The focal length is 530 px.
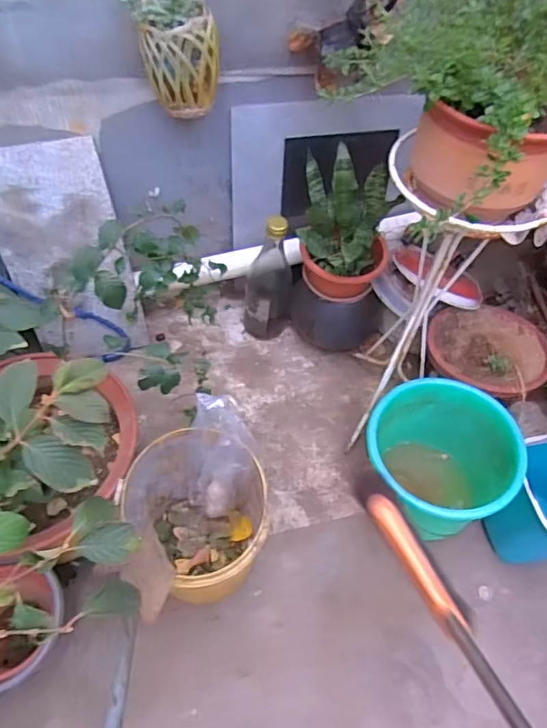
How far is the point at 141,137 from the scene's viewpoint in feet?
4.137

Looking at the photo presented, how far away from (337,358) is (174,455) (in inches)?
24.66

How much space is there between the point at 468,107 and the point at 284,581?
3.330 ft

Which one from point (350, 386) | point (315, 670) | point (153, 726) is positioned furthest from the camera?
point (350, 386)

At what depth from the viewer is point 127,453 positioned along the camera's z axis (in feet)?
3.590

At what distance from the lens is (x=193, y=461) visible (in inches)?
44.86

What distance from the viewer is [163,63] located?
1013mm

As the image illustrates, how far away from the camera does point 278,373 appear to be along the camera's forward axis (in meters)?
1.533

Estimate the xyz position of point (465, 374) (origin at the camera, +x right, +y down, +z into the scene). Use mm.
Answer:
(464, 26, 1289)

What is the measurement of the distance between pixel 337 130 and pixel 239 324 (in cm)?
61.3

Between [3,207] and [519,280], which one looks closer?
[3,207]

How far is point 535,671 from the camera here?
1102 millimetres

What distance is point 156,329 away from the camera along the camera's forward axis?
159.5cm

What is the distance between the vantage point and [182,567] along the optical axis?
3.860 ft

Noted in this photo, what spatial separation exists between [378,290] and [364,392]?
0.958 feet

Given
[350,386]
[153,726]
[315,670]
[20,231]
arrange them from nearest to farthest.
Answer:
1. [153,726]
2. [315,670]
3. [20,231]
4. [350,386]

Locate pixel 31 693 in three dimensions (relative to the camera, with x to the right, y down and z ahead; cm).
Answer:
(-50.3, 68.5, 110.6)

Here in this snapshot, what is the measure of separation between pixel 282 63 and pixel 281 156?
0.227 meters

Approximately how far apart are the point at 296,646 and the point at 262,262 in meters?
0.924

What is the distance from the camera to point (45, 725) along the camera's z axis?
110.1cm

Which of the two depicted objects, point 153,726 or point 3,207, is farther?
point 3,207

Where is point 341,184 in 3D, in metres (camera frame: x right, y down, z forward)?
(0.156, -0.413, 1.225)
